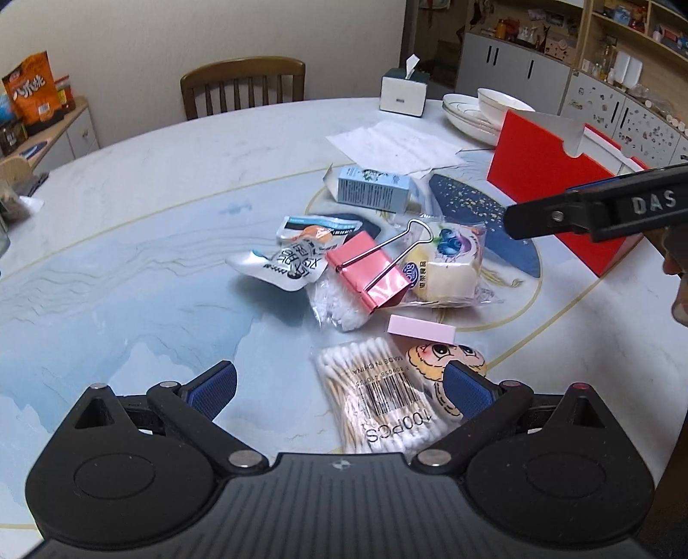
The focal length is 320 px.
**Judging from the image, how far is the spot at (456, 177) from the wrapped blueberry cake seen at (447, 267)?
1. 12.3 cm
2. 23.7 cm
3. 6.4 cm
4. 3.4 cm**
2

**For this photo, is the silver snack pouch seen at (284, 262) or the red box seen at (546, 168) closer to the camera?
1. the silver snack pouch
2. the red box**
1

**Is the light blue carton seen at (374, 189) nearer the camera than the wrapped blueberry cake seen at (447, 267) is?
1. Yes
2. No**
2

**Estimate the distance between the camera and the cotton swab pack seen at (379, 404).
1. 33.0 cm
2. 16.3 cm**
2

**How far away from the viewer does the pink binder clip seen at (368, 275) sit?
1. 150.2 cm
2. 20.5 cm
3. 77.3 cm
4. 39.8 cm**
2

**How far is the pink binder clip seen at (368, 275) to the light blue carton seen at (374, 189)?
1. 58.3 cm
2. 6.6 cm
3. 28.2 cm
4. 13.6 cm**
4

